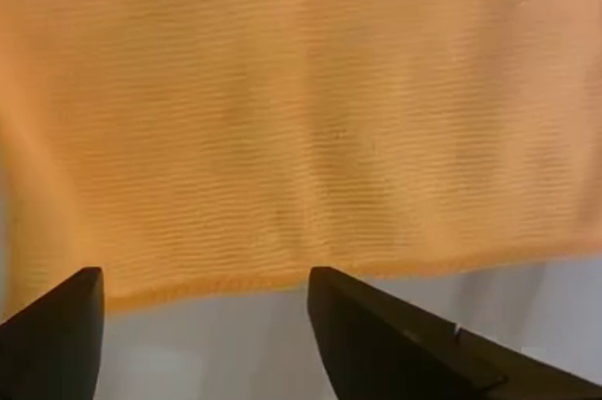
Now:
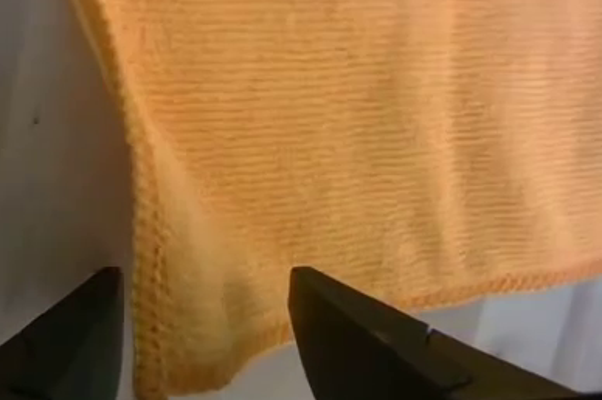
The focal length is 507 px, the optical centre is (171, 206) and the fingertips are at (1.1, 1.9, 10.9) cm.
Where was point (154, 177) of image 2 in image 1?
[25, 183]
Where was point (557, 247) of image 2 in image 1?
[432, 241]
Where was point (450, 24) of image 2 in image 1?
[303, 32]
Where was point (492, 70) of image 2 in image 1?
[353, 75]
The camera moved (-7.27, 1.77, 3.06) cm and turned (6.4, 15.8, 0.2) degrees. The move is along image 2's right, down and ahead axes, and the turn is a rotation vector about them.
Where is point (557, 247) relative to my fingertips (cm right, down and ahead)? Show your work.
In image 1: (432, 241)
Lens distortion: small
With the camera's turn undone = (432, 241) rotated by (-6.4, -15.8, -0.2) degrees = (276, 292)
Shift in x = 276 − 557 = -281 px
Pixels from centre = 276 − 171 = 105 px
Depth = (focal length × move right − pixels from centre × move ahead) ÷ shift = (507 × (-7.27) − 105 × 3.06) ÷ (-281) = (-3685.89 − 321.3) ÷ (-281) = -4007.19 ÷ (-281) = 14.3 cm
Right of the camera ≈ 11.1 cm
Down from the camera ≈ 1.2 cm
Offset = (right, down, depth) − fingertips = (11.1, 1.2, 14.3) − (1.1, 1.9, 10.9) = (10.0, -0.7, 3.4) cm
Is that point where the fingertips would close? no
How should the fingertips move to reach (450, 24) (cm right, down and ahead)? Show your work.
In image 1: (303, 32)
Lens distortion: small
With the camera's turn undone = (303, 32) rotated by (-6.4, -15.8, -0.2) degrees = (158, 98)
Shift in x = 158 − 450 = -292 px
Pixels from centre = 158 − 171 = -13 px
Depth = (focal length × move right − pixels from centre × move ahead) ÷ shift = (507 × (-7.27) − (-13) × 3.06) ÷ (-292) = (-3685.89 − (-39.78)) ÷ (-292) = -3646.11 ÷ (-292) = 12.5 cm
Right of the camera ≈ 7.0 cm
Down from the camera ≈ -4.6 cm
Offset = (right, down, depth) − fingertips = (7.0, -4.6, 12.5) − (1.1, 1.9, 10.9) = (5.9, -6.5, 1.6) cm
Is that point where the fingertips would close? no
